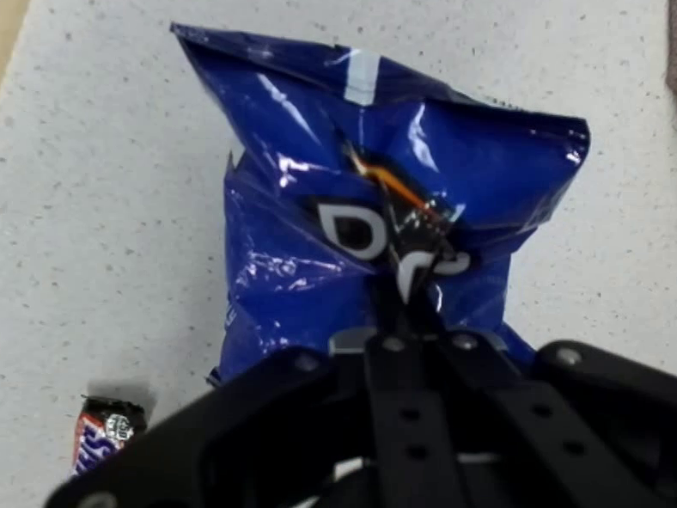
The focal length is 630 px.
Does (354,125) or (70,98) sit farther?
(70,98)

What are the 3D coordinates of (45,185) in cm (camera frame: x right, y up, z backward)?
(-12.4, 2.9, -25.7)

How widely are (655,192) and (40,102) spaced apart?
32.3 cm

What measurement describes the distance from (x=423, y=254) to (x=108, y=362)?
0.675 feet

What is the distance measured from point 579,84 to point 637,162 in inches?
2.50

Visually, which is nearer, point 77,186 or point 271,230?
point 271,230

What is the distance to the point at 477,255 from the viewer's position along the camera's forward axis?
15.4cm

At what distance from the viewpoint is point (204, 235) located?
0.29 m

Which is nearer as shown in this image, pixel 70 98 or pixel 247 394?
pixel 247 394

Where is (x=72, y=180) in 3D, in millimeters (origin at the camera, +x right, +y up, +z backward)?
(-114, 31, -260)

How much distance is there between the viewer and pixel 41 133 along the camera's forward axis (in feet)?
0.82

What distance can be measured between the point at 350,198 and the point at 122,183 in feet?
0.51

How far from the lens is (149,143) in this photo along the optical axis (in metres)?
0.27

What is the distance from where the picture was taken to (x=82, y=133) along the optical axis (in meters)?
0.25

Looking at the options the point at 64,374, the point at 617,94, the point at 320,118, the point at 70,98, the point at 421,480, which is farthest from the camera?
the point at 617,94

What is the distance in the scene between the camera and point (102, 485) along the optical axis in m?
0.09

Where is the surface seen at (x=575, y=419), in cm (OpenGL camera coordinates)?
(3.6, -2.6, -10.1)

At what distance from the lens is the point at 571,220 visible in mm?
359

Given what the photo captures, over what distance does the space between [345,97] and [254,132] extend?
22mm

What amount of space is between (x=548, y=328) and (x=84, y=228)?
0.878 ft

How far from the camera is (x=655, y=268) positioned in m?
0.39

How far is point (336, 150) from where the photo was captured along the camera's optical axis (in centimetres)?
14.6

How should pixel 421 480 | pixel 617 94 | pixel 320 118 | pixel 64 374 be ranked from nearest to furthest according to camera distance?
pixel 421 480 → pixel 320 118 → pixel 64 374 → pixel 617 94
